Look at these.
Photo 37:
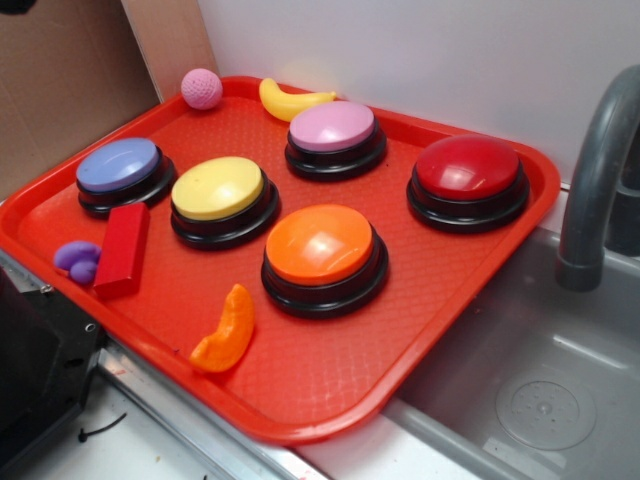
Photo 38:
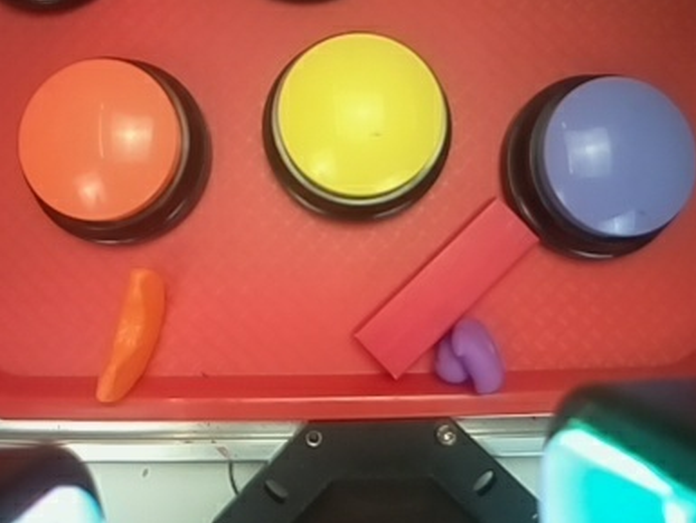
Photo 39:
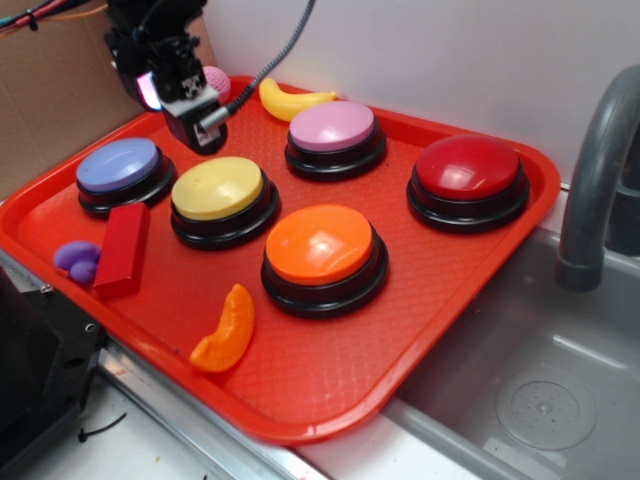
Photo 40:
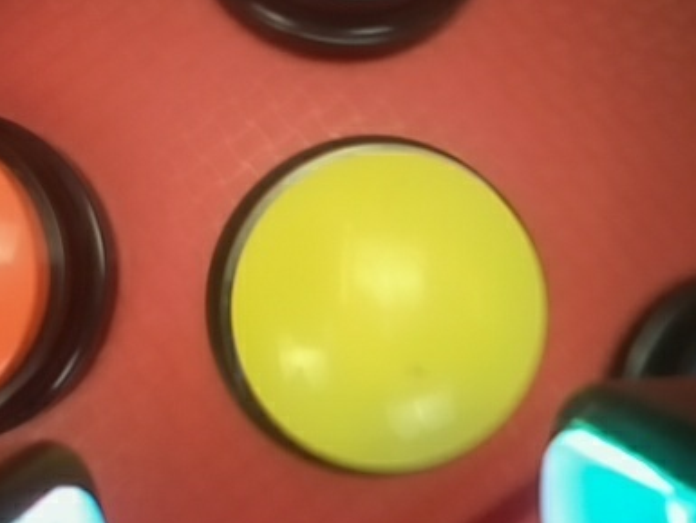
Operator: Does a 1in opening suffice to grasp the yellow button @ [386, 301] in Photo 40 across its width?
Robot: no
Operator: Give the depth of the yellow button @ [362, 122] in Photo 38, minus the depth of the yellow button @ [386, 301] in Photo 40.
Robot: 4.8in
